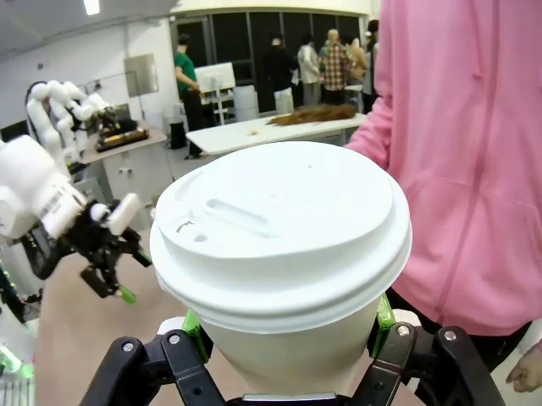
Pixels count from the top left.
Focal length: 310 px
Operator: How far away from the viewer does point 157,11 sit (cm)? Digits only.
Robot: 477.0
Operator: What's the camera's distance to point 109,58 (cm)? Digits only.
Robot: 484.1
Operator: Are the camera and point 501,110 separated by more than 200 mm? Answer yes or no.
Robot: yes
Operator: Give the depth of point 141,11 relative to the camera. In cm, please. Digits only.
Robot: 451.1
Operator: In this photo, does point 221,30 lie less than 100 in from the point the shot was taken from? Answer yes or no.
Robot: no
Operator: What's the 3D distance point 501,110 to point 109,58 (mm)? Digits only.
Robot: 6313
